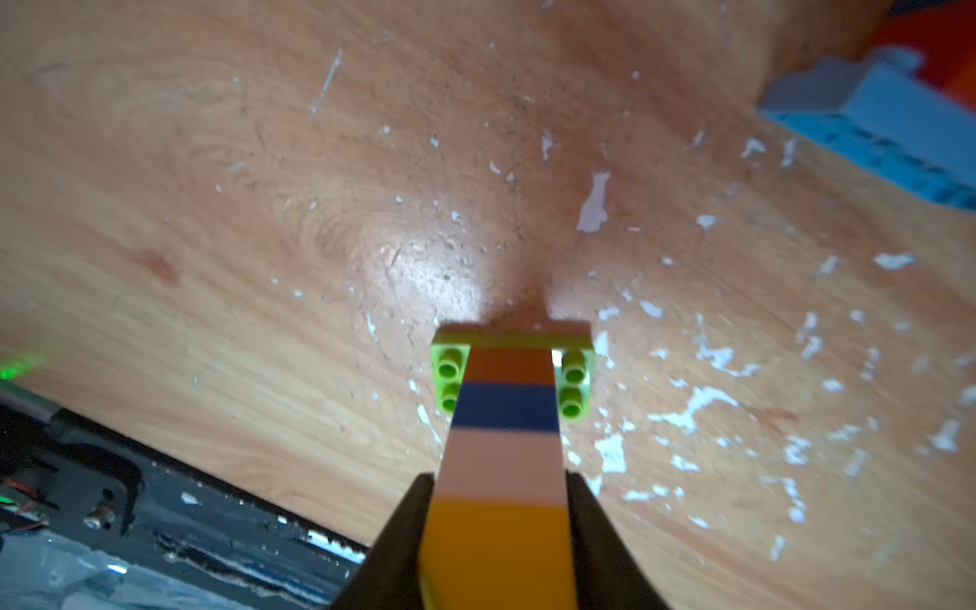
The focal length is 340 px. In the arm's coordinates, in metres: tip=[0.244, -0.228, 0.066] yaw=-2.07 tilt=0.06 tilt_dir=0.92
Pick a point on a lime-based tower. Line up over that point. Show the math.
Lime-based tower: at (505, 407)
Where the gripper would land: (500, 361)
Error right in the picture ≈ 0.003 m
Error up in the picture ≈ 0.013 m (measured in the arm's xy plane; from this camera angle, the point appears below the landing spot)
Picture right, in the arm's axes = (cos(yaw), sin(yaw)) = (cos(-2.07), sin(-2.07)) = (-0.479, -0.878)
Picture up, in the arm's axes = (-sin(yaw), cos(yaw)) = (0.878, -0.479)
Move = error right * picture right + error up * picture up = 0.003 * (-0.479, -0.878) + 0.013 * (0.878, -0.479) = (0.010, -0.009) m
Goal = tip + move = (0.244, -0.228) + (0.010, -0.009) = (0.254, -0.237) m
Distance to move = sqrt(0.010^2 + (-0.009)^2) = 0.013 m
Already lined up (within 0.02 m)? 0.013 < 0.02, so yes
